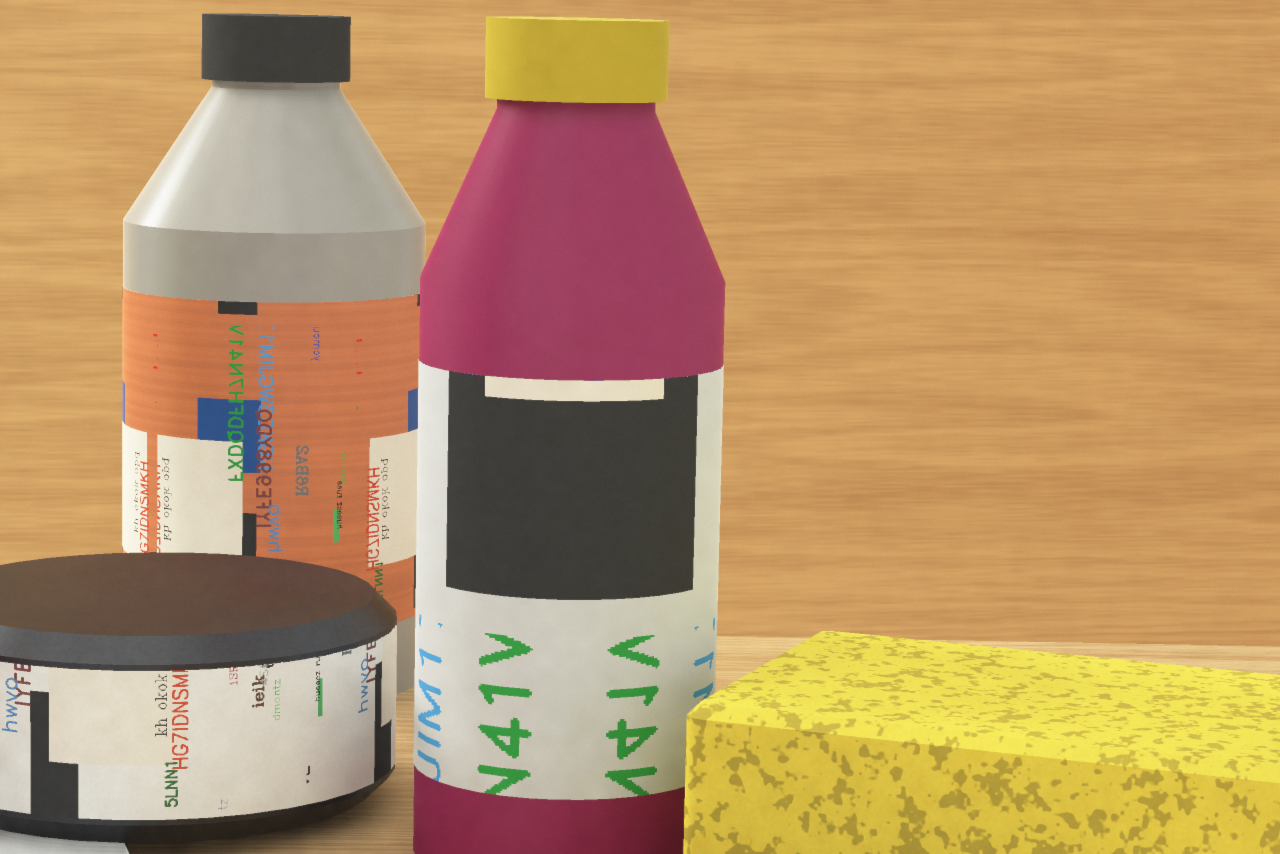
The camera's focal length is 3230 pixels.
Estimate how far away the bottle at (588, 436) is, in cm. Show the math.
True size ≈ 4.9 cm
Opposite edges: (418, 434), (721, 439)
Size in pixels = √((721 - 418)² + (439 - 434)²) = 303 px
Depth = focal length × true size / size in pixels = 3230 × 4.9 / 303 = 52.2 cm
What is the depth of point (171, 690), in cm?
52.8
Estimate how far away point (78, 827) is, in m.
0.532
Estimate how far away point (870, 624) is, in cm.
302.2
